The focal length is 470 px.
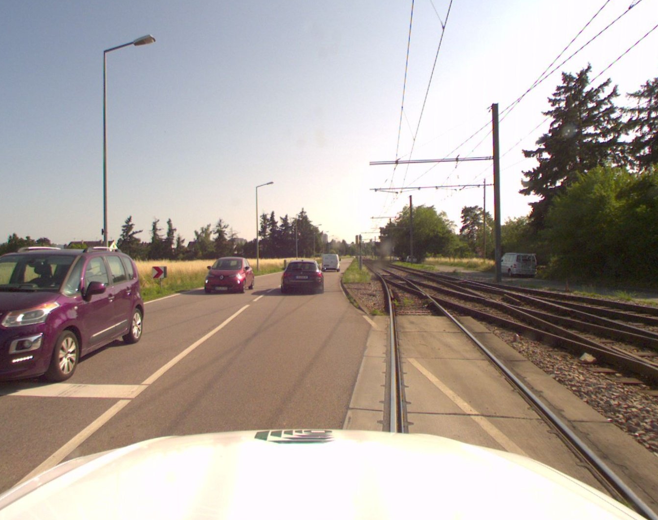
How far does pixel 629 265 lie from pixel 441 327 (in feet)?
82.1

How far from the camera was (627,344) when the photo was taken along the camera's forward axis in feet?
31.3

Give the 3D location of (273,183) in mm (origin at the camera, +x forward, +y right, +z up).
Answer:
(44829, -5566, 7249)

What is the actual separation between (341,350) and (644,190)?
25.1 metres

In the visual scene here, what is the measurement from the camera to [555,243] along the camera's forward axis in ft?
113

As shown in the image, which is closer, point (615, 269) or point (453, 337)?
point (453, 337)

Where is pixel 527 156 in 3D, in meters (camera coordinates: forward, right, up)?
(57.02, 22.60, 11.88)

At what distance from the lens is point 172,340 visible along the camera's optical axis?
8255mm

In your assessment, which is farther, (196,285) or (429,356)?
(196,285)

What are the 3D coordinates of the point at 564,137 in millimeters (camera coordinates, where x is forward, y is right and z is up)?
(44368, 20766, 10825)

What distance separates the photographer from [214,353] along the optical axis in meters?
7.26

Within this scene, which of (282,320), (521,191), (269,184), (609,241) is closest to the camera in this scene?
(282,320)

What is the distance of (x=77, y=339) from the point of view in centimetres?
586

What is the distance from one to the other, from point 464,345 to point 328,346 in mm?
2325

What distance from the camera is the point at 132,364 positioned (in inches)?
252

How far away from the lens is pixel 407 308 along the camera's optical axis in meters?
16.3

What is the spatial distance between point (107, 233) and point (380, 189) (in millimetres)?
18615

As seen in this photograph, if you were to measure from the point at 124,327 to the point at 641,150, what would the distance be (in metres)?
51.1

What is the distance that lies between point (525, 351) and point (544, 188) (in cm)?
4895

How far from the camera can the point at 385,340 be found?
28.6 feet

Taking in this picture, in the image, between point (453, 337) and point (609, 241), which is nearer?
point (453, 337)

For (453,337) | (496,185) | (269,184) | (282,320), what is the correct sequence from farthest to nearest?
(269,184) → (496,185) → (282,320) → (453,337)

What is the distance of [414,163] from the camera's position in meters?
29.9
